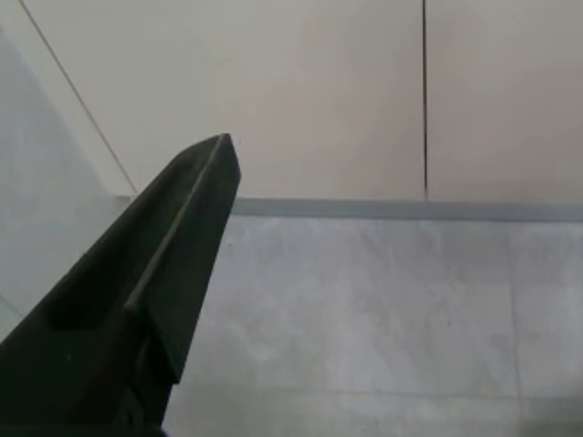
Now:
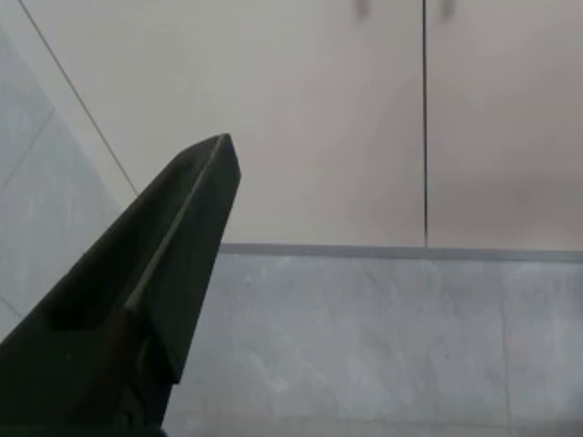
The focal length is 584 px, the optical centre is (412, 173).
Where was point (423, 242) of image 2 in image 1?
[423, 197]
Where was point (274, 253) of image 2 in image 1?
[260, 213]
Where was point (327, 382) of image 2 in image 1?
[316, 350]
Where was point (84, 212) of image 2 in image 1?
[39, 150]
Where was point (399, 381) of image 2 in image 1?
[395, 348]
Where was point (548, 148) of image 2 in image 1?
[563, 75]
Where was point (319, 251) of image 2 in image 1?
[308, 211]
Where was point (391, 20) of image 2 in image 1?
out of view
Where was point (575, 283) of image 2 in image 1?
out of view
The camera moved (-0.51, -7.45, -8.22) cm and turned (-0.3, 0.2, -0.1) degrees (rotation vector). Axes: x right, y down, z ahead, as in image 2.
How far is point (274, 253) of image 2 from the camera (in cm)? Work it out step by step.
Same point in image 1: (260, 213)
Lens distortion: small
With the camera's turn undone = (260, 213) rotated by (0.3, -0.2, 0.1) degrees = (258, 210)
Shift in y = 210 - 253 = -43 px
Pixels from centre = 210 - 173 = 37 px
Depth = (focal length * move down - pixels from centre * move ahead) / shift = (584 * (-7.45) - 37 * (-8.22)) / (-43) = (-4350.8 - (-304.14)) / (-43) = -4046.66 / (-43) = 94.1 cm
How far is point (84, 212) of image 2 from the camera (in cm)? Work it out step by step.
Same point in image 1: (39, 150)
Lens distortion: small
With the camera's turn undone = (39, 150) rotated by (0.3, -0.2, 0.1) degrees = (36, 146)
Shift in y = 146 - 212 = -66 px
Pixels from centre = 146 - 173 = -27 px
Depth = (focal length * move down - pixels from centre * move ahead) / shift = (584 * (-7.45) - (-27) * (-8.22)) / (-66) = (-4350.8 - 221.94) / (-66) = -4572.74 / (-66) = 69.3 cm
